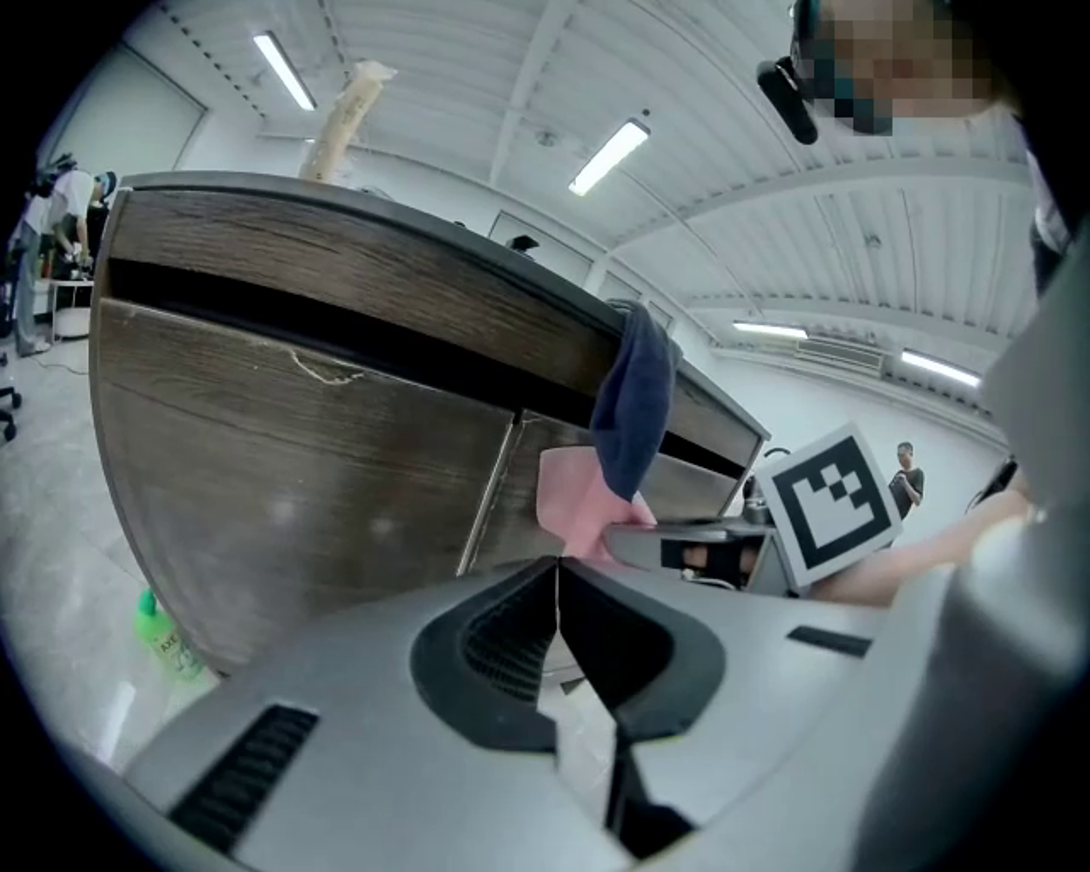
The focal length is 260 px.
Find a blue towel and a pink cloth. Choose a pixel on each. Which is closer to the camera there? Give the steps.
Blue towel: at (631, 416), depth ≈ 15.5 cm
Pink cloth: at (576, 504), depth ≈ 21.8 cm
Compare the depths: 15.5 < 21.8
Closer: blue towel
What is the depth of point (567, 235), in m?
3.248
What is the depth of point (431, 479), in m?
0.174
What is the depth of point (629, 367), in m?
0.162
